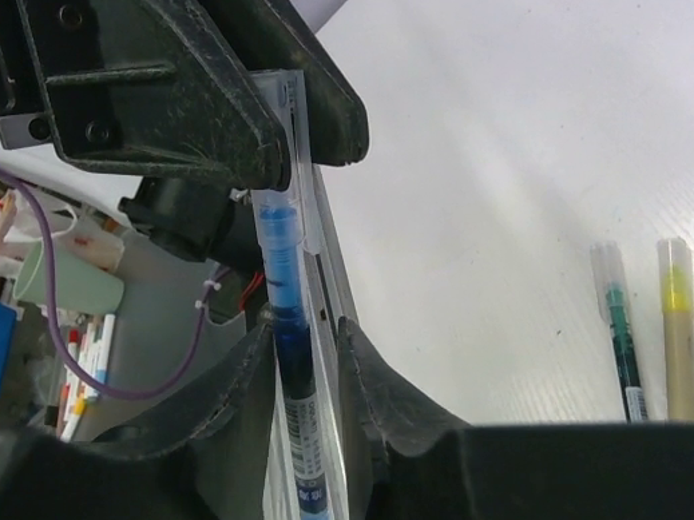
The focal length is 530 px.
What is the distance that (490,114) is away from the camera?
1.330ft

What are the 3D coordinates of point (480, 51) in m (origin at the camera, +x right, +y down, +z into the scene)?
(0.110, -0.173, 0.440)

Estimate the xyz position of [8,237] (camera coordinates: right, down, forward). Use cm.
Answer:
(-45.3, -3.1, 68.2)

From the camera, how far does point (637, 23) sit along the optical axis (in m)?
0.35

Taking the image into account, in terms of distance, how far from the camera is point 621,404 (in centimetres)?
26.8

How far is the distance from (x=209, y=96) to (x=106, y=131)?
5.3cm

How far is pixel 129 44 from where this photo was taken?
0.12 m

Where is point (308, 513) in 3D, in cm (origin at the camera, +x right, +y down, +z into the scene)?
(-1.2, 8.0, 16.4)

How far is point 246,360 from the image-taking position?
111 millimetres

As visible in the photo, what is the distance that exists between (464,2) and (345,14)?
0.19m

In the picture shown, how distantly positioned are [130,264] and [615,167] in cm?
67.5

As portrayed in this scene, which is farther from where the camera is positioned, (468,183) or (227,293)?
(227,293)

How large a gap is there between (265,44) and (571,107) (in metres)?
0.29

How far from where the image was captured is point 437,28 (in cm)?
49.3

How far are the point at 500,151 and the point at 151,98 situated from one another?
30.7 centimetres

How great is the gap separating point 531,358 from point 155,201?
1.010 feet

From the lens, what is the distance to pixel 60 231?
0.71 m

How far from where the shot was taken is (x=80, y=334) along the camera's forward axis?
78.9cm

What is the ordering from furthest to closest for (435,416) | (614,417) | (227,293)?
1. (227,293)
2. (614,417)
3. (435,416)

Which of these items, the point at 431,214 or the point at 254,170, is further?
the point at 431,214

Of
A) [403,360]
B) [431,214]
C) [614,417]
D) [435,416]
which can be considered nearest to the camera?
[435,416]

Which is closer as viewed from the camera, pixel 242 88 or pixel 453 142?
pixel 242 88

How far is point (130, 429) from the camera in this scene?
0.07 meters
